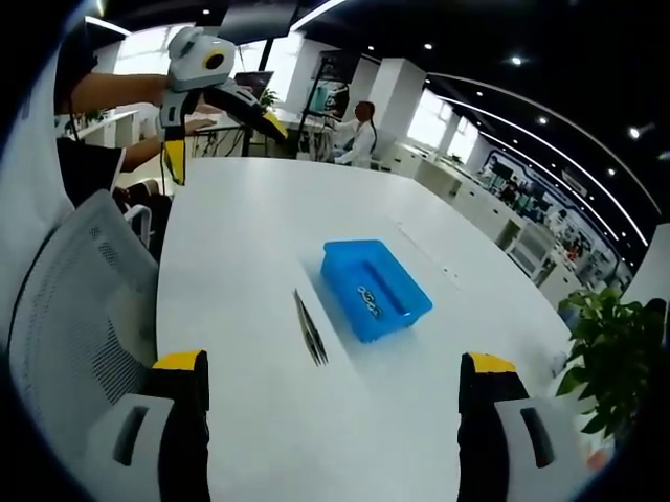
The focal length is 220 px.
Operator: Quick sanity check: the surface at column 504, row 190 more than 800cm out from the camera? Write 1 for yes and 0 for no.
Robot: 0
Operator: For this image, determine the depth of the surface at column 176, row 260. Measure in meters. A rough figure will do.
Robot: Approximately 0.29m.
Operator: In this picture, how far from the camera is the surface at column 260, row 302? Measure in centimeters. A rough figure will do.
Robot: Approximately 29cm.
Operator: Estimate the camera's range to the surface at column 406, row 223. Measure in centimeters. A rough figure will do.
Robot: Approximately 66cm.
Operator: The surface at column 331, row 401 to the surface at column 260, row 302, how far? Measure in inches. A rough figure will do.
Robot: Approximately 6in.
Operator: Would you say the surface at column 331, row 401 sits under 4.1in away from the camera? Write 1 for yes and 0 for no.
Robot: 0
